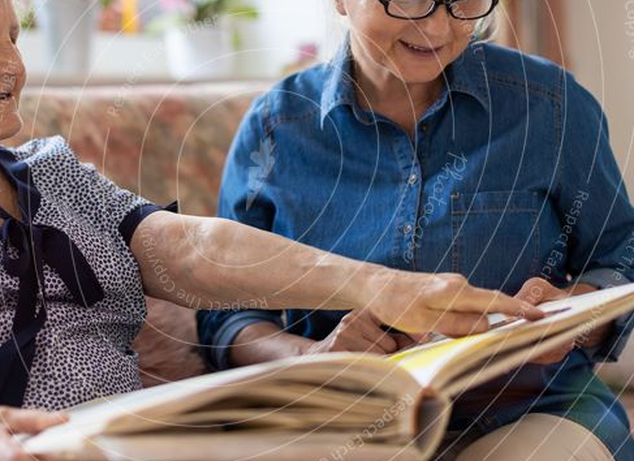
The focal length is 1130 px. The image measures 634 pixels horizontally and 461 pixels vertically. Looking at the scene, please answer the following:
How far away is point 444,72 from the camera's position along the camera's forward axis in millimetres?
1338

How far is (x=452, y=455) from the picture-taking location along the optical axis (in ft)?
4.17

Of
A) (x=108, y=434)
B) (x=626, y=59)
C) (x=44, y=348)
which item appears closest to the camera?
(x=108, y=434)

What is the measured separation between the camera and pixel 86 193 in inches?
50.4

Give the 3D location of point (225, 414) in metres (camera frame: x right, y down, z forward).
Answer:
(-0.07, 0.15, 0.90)

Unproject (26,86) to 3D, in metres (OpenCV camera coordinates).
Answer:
(-0.42, -0.21, 1.62)

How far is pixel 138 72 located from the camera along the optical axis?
2.07 meters

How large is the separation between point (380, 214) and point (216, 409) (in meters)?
0.48

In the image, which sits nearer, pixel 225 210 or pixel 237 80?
pixel 225 210

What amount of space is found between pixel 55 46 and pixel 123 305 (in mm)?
918

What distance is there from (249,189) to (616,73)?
6.27ft

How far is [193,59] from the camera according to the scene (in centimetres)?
219

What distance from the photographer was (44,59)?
6.60 feet

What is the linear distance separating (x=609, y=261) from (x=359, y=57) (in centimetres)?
37

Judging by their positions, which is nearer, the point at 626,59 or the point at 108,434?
the point at 108,434

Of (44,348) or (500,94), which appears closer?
(44,348)

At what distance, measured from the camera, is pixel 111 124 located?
162cm

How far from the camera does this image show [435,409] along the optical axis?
0.92 m

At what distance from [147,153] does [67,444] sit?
84 cm

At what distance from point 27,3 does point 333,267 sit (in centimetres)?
43

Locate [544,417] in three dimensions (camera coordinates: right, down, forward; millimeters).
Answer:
(245, 201, 1243)

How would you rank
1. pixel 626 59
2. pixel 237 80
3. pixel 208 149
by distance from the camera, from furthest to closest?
pixel 626 59 > pixel 237 80 > pixel 208 149

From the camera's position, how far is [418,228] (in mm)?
1315
